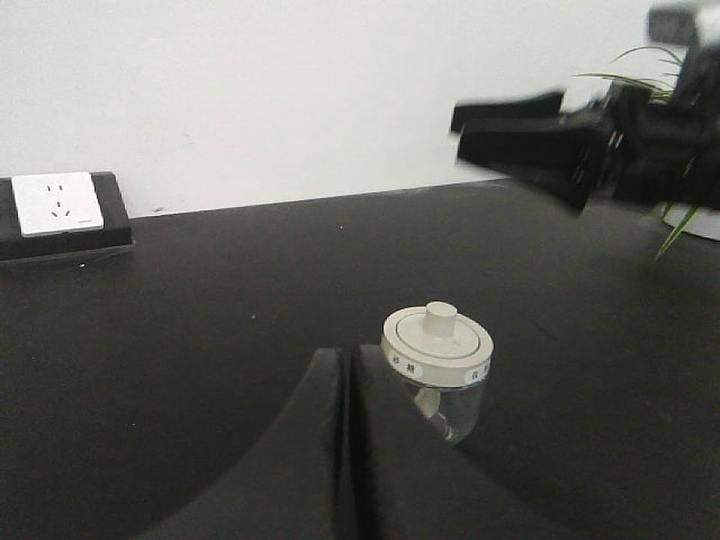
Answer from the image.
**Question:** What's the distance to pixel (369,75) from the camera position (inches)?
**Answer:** roughly 35.0 in

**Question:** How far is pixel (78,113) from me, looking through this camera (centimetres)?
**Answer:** roughly 67.7 cm

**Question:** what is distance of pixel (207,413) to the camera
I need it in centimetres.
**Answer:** roughly 41.9 cm

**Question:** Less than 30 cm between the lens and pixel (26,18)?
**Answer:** no

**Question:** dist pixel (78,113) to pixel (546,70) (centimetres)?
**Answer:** roughly 86.8 cm

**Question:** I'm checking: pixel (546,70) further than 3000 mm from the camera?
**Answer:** no

